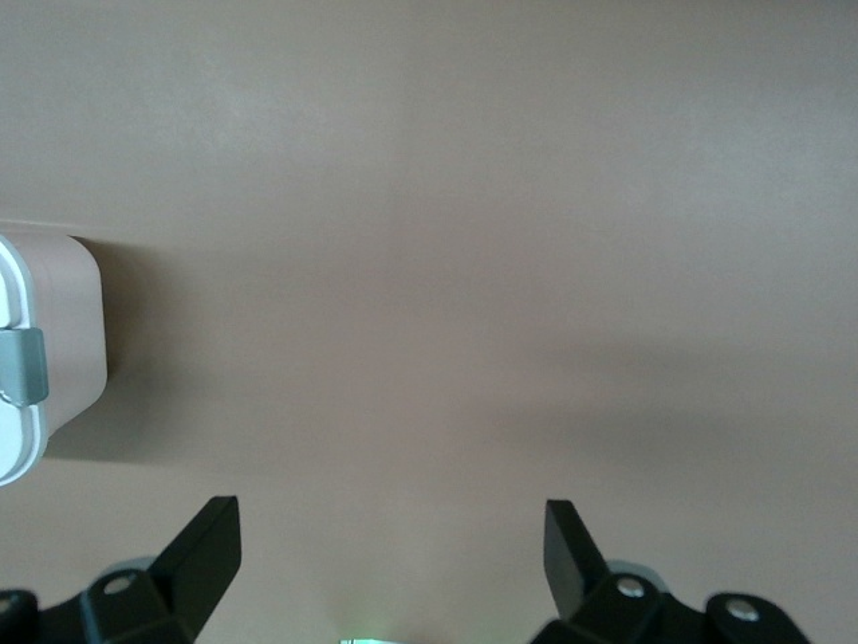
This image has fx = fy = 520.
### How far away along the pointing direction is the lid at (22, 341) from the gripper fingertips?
Roughly 25.4 centimeters ahead of the tips.

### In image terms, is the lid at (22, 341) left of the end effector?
Yes

